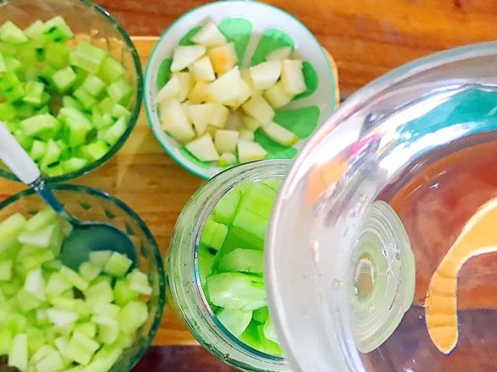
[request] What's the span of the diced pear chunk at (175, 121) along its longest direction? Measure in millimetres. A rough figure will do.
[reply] 26 mm
